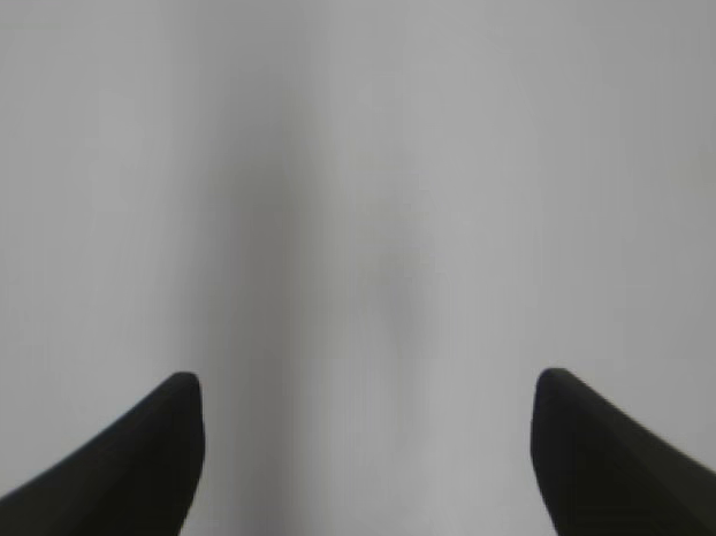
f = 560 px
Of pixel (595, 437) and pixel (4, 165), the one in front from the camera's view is pixel (595, 437).
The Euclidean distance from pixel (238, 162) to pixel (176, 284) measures 7.5cm.
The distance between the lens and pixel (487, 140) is 31.1cm.
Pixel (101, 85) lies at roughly 31.7cm from the camera.
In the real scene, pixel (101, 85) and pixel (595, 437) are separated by 31.6cm, point to point.
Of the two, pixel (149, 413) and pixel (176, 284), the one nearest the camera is pixel (149, 413).
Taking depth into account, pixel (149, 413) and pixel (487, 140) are 25.5cm apart.
